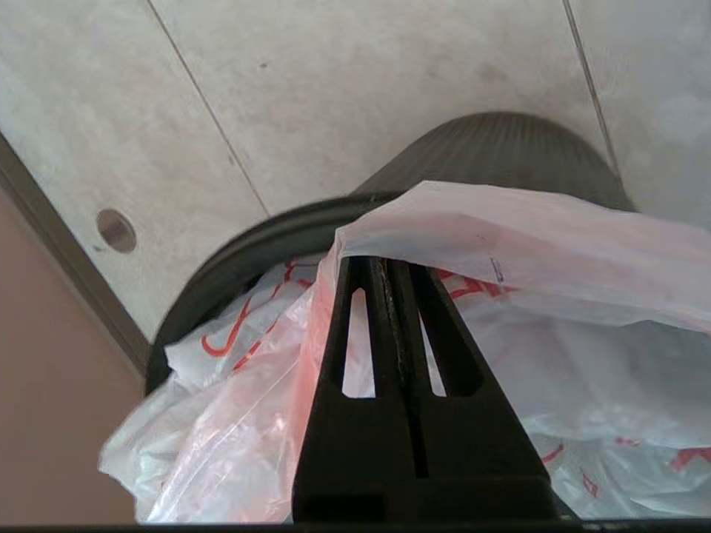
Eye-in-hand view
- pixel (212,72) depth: 16.7 in
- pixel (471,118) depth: 14.0 in
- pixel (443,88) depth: 14.1 in
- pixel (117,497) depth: 23.4 in
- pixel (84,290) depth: 24.2 in
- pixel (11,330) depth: 21.2 in
